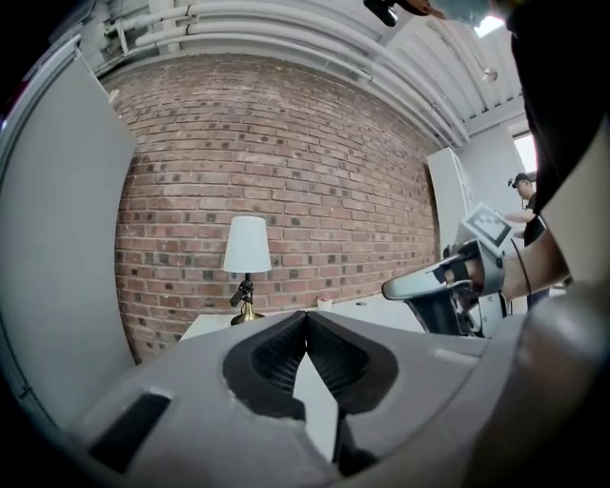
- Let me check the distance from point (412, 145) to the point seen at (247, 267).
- 1.806 metres.
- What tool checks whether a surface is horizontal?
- A spirit level
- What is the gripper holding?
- The gripper isn't holding anything.
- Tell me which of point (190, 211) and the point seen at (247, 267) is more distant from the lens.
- Point (190, 211).
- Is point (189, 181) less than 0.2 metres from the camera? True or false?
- False.
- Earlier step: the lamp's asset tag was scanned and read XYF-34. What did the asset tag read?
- XYF-34
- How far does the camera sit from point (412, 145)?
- 1.110 metres.
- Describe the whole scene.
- A gripper with dark ridged jaws points toward a white surface where a lamp with a white shade and brass-colored base stands in front of a red brick wall. White pipes run along the ceiling. At the right, a hand holds another gray device with a black-and-white square marker, and a person stands in the background.
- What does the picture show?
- A fisheye view past a gripper's dark jaws toward a white-shaded lamp in front of a brick wall, with people at the right.
